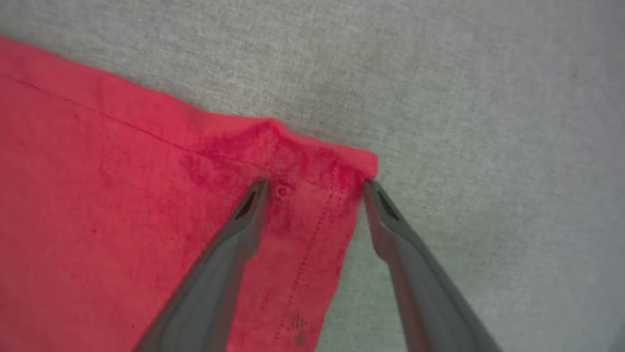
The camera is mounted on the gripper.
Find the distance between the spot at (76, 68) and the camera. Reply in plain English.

From the viewpoint of this photo, the spot at (76, 68) is 3.4 in away.

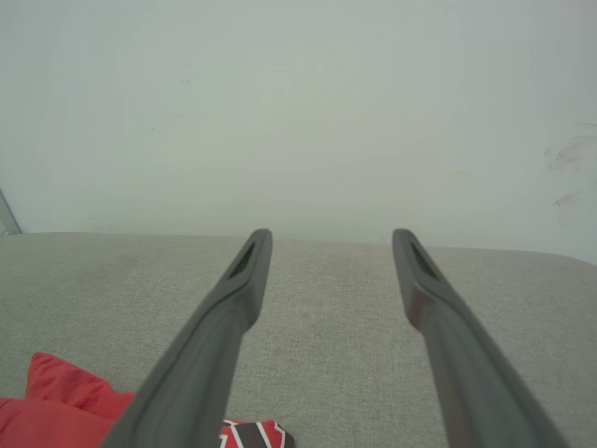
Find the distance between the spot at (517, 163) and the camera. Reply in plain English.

From the viewpoint of this photo, the spot at (517, 163) is 21.5 in away.

